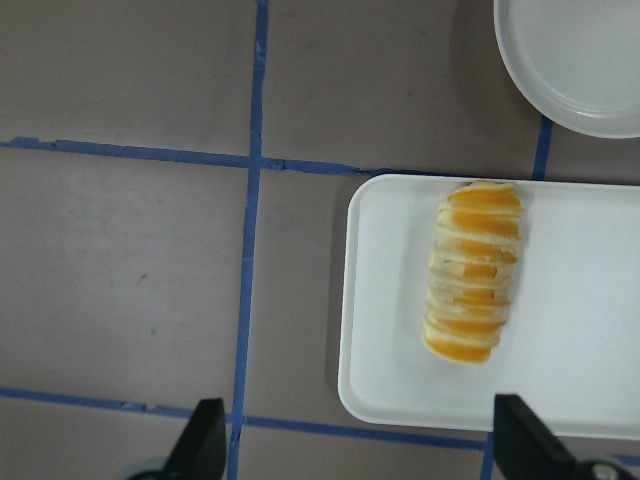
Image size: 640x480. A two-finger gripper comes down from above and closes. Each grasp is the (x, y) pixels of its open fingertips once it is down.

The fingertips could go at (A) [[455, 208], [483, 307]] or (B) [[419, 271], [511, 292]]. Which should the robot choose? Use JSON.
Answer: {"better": "B", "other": "too_narrow"}

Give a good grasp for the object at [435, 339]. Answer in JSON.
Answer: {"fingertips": [[414, 263], [519, 275]]}

